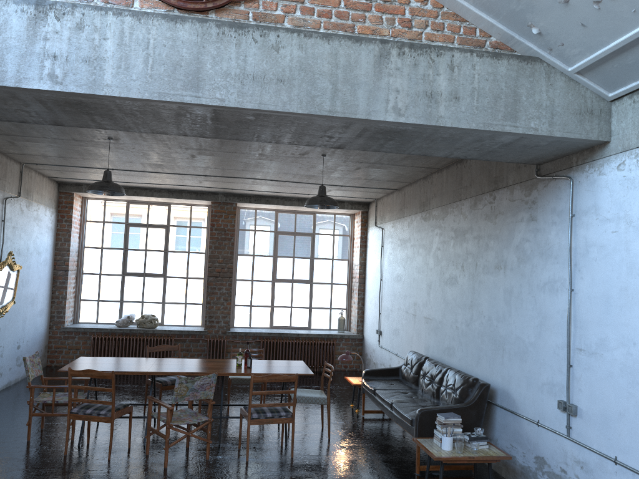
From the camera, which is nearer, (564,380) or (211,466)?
(564,380)

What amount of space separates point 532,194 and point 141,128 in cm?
404

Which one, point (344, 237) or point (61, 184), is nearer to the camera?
point (61, 184)

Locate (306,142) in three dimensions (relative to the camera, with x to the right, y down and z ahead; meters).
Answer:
(-0.12, -0.92, 5.26)

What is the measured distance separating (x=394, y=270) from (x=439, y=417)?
498cm

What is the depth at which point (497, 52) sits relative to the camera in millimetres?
4609

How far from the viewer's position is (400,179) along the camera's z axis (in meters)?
9.66

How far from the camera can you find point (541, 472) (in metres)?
5.49

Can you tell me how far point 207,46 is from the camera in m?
4.21

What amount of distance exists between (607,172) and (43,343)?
10.8m

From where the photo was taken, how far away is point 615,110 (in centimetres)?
470

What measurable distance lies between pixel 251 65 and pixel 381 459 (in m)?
4.79

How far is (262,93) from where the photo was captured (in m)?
4.26

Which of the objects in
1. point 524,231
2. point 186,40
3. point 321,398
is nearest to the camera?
point 186,40

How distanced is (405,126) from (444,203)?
397 centimetres

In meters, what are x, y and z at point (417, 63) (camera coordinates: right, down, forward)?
(0.79, -1.42, 4.49)

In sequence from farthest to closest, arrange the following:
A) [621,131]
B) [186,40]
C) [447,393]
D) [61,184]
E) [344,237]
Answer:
[344,237] → [61,184] → [447,393] → [621,131] → [186,40]

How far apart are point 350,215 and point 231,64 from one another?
9.58 m

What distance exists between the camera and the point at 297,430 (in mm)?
7706

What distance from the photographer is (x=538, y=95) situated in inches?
183

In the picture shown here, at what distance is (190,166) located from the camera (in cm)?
935

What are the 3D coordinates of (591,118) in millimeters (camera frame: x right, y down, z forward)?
(2316, -1029, 4717)

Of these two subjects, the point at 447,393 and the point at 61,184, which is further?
the point at 61,184
